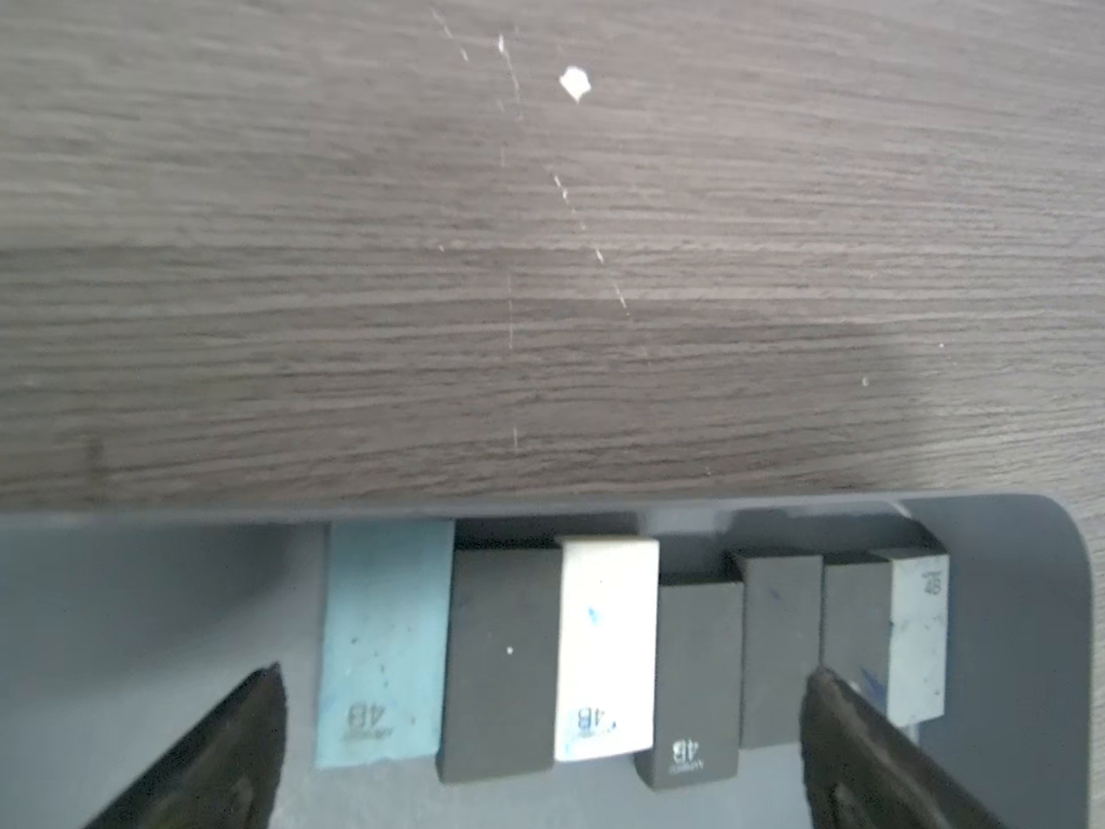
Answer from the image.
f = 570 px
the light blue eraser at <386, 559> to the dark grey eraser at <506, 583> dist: 2.6cm
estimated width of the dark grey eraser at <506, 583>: 2.4cm
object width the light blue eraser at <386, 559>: 2.3cm
